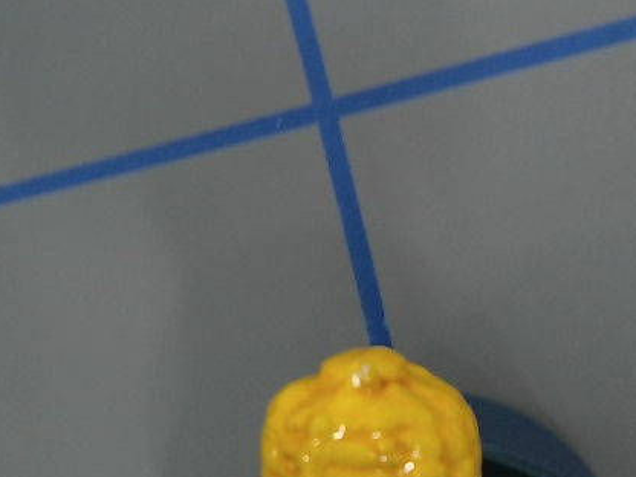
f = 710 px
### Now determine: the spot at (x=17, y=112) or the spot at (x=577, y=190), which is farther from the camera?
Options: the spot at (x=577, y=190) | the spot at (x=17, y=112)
the spot at (x=17, y=112)

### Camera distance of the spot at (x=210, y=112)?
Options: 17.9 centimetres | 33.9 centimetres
33.9 centimetres

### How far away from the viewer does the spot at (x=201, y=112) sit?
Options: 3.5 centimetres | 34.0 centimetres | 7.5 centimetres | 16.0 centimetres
34.0 centimetres

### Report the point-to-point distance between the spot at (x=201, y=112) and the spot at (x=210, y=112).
0.5 centimetres

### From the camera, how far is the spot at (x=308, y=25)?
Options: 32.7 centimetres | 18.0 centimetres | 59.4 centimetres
32.7 centimetres

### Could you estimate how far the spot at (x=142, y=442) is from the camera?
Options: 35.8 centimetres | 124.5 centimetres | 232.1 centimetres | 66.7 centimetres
35.8 centimetres

